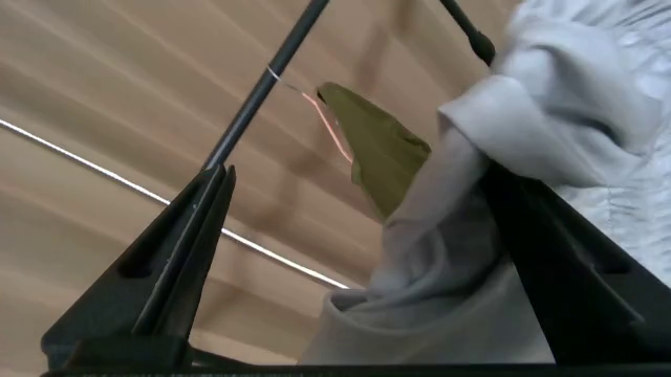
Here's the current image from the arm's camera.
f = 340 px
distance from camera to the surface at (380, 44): 79 cm
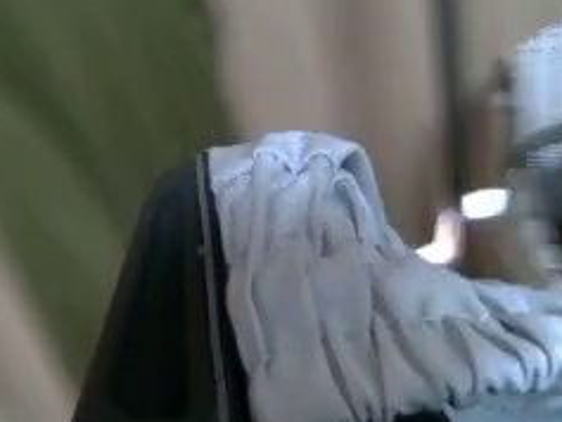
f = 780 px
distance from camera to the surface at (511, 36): 115 cm
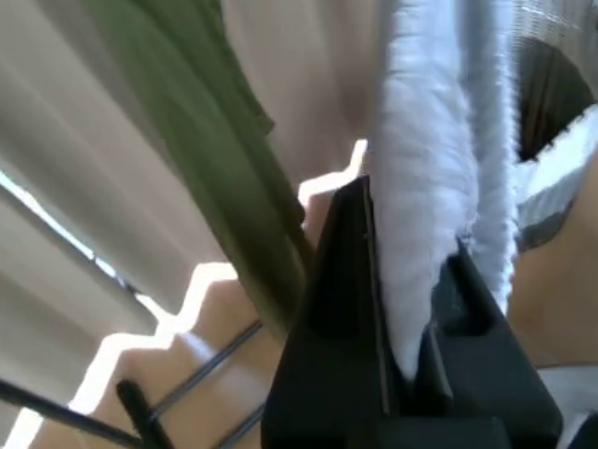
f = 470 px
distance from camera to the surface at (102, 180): 84 cm
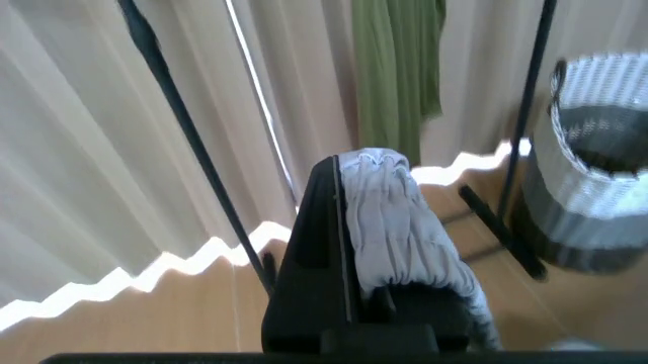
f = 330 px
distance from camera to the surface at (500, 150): 119 cm
